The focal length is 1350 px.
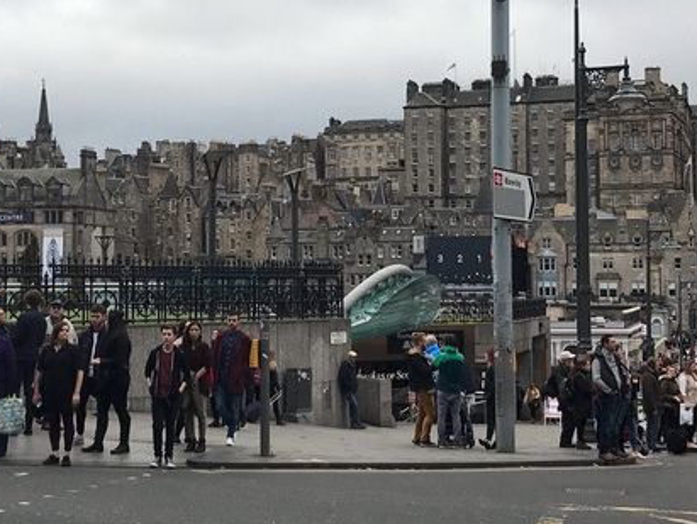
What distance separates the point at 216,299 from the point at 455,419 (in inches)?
265

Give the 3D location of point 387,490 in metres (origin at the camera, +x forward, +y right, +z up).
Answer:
(15.41, 0.42, -2.56)

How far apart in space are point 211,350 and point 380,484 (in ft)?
13.1

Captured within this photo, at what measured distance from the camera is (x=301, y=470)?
17683 millimetres

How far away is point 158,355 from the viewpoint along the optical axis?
675 inches

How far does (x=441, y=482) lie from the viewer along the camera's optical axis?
1684 centimetres

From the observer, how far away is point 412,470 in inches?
737

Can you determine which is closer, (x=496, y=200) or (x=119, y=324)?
(x=119, y=324)

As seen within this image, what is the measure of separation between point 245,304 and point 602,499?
13.3 metres

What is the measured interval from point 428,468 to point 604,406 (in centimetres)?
425

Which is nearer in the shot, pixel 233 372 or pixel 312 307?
pixel 233 372

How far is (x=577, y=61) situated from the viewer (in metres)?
30.3

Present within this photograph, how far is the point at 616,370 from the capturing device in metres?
22.5

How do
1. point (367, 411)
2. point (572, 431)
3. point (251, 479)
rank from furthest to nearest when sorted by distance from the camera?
point (367, 411)
point (572, 431)
point (251, 479)

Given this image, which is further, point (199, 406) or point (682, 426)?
point (682, 426)

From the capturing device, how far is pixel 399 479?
17061 millimetres

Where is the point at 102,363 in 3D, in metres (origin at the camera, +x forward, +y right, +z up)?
(17.49, -3.21, -1.33)

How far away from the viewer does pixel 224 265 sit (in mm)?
29235

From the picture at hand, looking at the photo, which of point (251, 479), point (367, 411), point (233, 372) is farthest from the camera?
point (367, 411)

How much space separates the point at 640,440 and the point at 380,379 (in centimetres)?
591

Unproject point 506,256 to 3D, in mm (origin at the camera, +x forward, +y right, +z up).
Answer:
(22162, 2515, 89)

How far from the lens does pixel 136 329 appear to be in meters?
24.9

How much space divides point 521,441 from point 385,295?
17.1 feet
